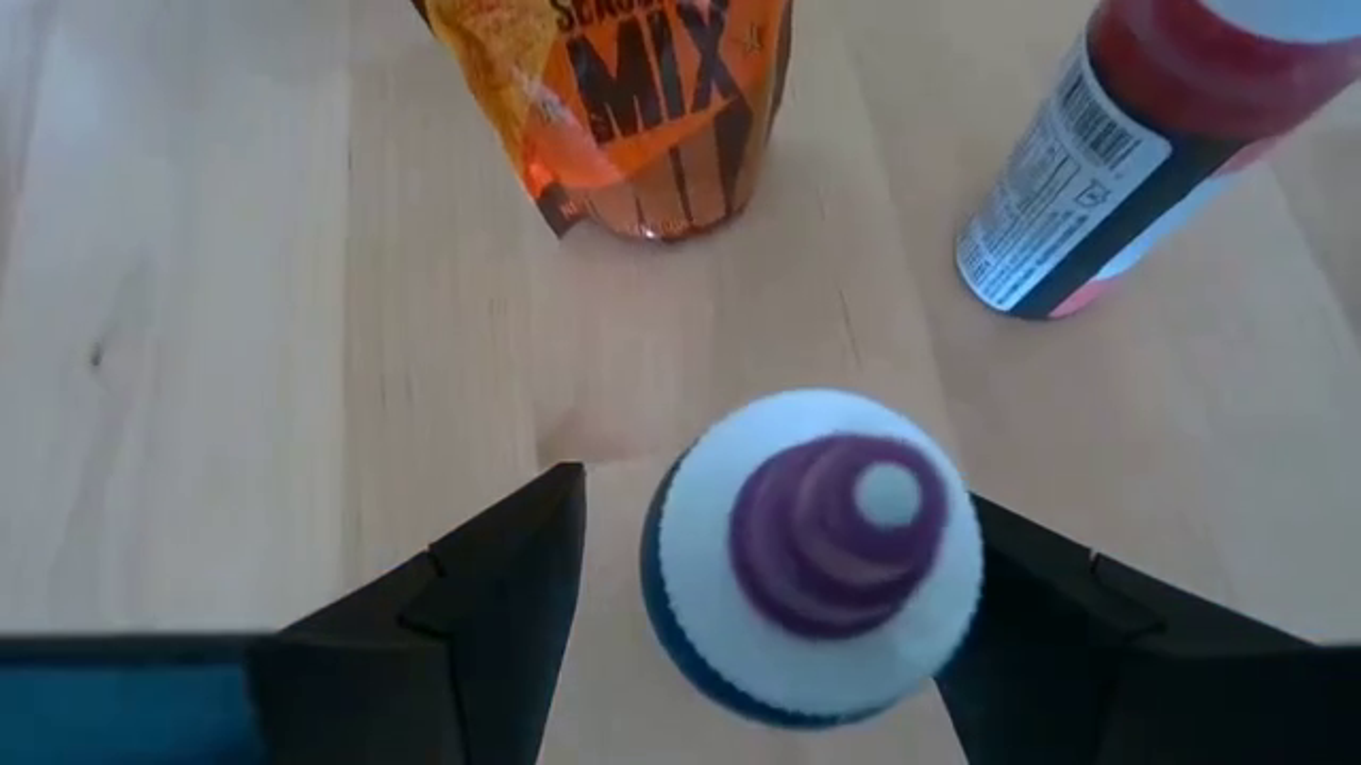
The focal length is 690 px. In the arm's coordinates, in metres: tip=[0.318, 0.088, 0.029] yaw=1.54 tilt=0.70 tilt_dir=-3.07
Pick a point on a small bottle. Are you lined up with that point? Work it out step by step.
Small bottle: pixel (1194, 77)
Spot straight below the gripper: (744, 494)
Offset right in the image ≈ 0.063 m
Offset up in the image ≈ 0.051 m
Image right, in the arm's axes = (cos(yaw), sin(yaw)) = (cos(1.54), sin(1.54)) = (0.031, 1.000)
Image up, in the arm's axes = (-sin(yaw), cos(yaw)) = (-1.000, 0.031)
Move = offset right × image right + offset up × image up = 0.063 × (0.031, 1.000) + 0.051 × (-1.000, 0.031) = (-0.049, 0.065) m
New position = tip + move = (0.318, 0.088) + (-0.049, 0.065) = (0.269, 0.153) m
Distance to move = √((-0.049)² + 0.065²) = 0.081 m
Lined up (within 0.02 m)? 0.081 ≥ 0.02, so no
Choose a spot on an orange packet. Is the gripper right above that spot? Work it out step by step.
Orange packet: pixel (626, 86)
Spot straight below the gripper: (744, 494)
Offset right in the image ≈ -0.019 m
Offset up in the image ≈ 0.078 m
Image right, in the arm's axes = (cos(yaw), sin(yaw)) = (cos(1.54), sin(1.54)) = (0.031, 1.000)
Image up, in the arm's axes = (-sin(yaw), cos(yaw)) = (-1.000, 0.031)
Move = offset right × image right + offset up × image up = -0.019 × (0.031, 1.000) + 0.078 × (-1.000, 0.031) = (-0.079, -0.017) m
New position = tip + move = (0.318, 0.088) + (-0.079, -0.017) = (0.239, 0.071) m
Distance to move = √((-0.079)² + (-0.017)²) = 0.081 m
Lined up (within 0.02 m)? 0.081 ≥ 0.02, so no
